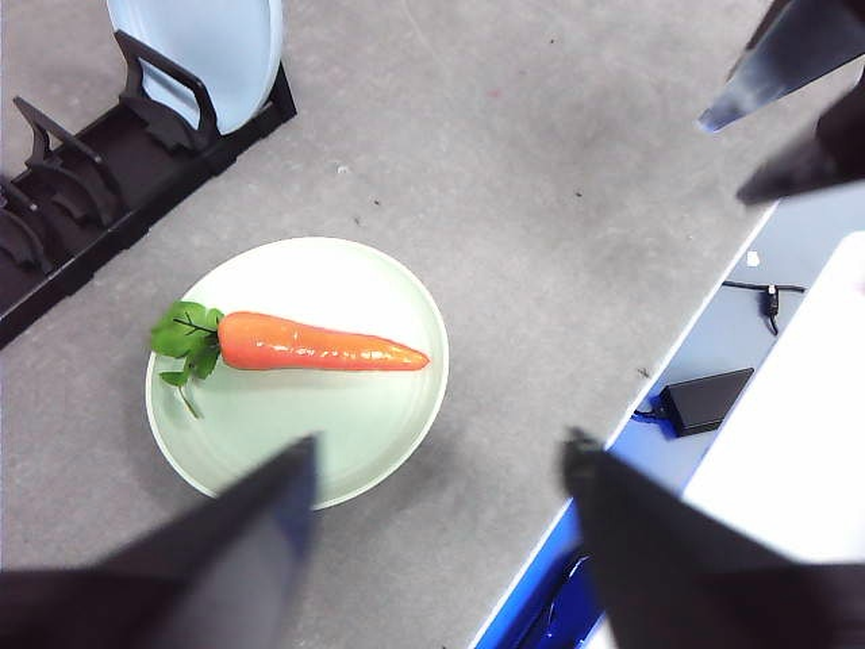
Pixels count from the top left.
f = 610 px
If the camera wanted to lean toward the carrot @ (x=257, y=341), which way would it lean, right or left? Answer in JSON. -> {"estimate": "left"}
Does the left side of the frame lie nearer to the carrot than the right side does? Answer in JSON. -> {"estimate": "yes"}
